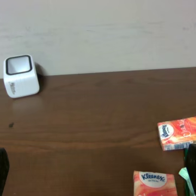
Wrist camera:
(1) Find the depth of point x=53, y=59.
Solution: 59.3 cm from the camera.
(2) Which of these two is further from the camera: point x=163, y=133, the small white box seen at x=21, y=76?
Solution: Looks like the small white box seen at x=21, y=76.
(3) What margin of depth does point x=139, y=97 have over point x=106, y=118?
Solution: 6.7 cm behind.
